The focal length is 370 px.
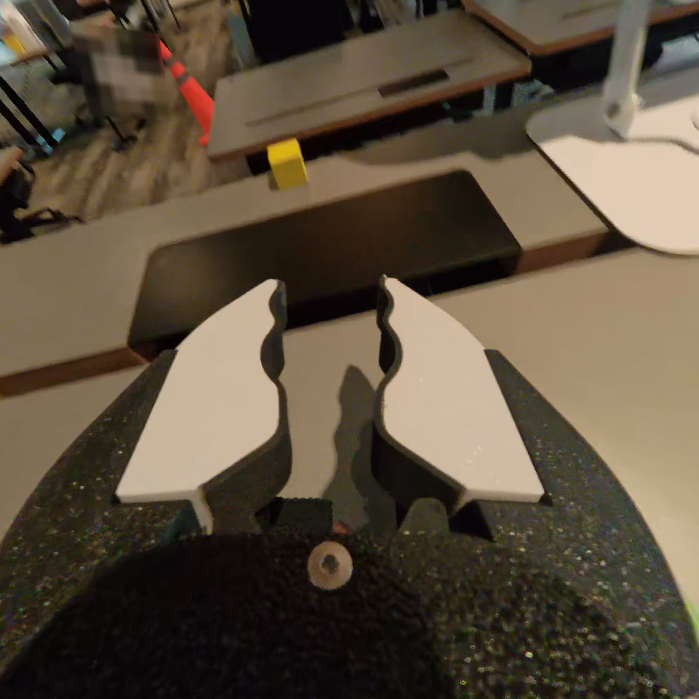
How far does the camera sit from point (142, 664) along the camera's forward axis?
0.044m

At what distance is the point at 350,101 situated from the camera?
4.329ft

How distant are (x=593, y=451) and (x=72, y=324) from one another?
12.06 inches

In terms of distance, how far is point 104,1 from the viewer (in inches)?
138.59

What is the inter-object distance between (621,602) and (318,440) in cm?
13.5

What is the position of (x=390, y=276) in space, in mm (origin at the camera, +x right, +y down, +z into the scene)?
(24, -47, 225)

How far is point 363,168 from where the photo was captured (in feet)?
0.958

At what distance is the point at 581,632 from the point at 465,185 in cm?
26.4

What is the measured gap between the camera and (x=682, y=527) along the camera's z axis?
142 mm

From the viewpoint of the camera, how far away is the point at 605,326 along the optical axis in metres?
0.185

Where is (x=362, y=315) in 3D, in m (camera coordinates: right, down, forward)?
(0.006, -0.022, 0.214)

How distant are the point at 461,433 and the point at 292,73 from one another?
2.012m

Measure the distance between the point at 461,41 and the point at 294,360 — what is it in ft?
5.996

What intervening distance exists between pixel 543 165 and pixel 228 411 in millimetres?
279

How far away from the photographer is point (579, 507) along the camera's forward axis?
0.066 meters

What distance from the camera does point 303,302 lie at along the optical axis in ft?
0.742

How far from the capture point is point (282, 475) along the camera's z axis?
0.257 feet

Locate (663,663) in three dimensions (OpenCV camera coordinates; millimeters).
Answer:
(38, 38, 51)
